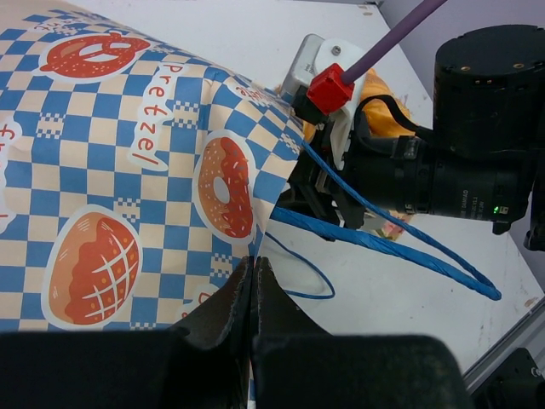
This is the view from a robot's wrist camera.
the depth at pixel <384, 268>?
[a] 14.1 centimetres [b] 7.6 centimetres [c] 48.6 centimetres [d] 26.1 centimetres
c
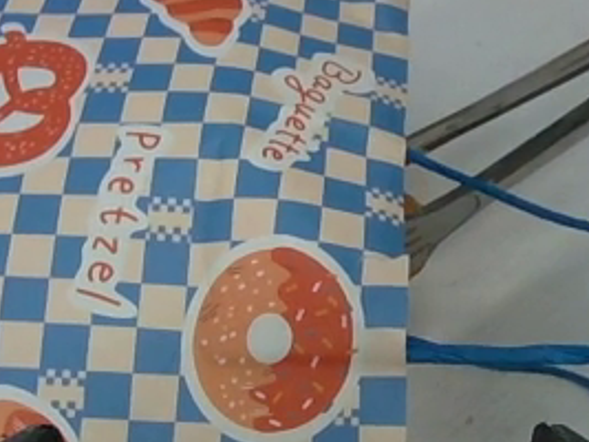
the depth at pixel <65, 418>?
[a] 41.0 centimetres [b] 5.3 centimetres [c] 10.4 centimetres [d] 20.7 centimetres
d
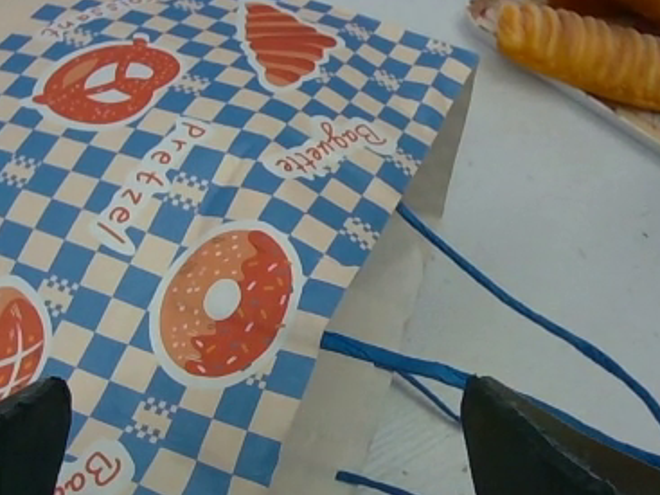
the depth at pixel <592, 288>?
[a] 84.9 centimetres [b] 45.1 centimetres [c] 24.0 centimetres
b
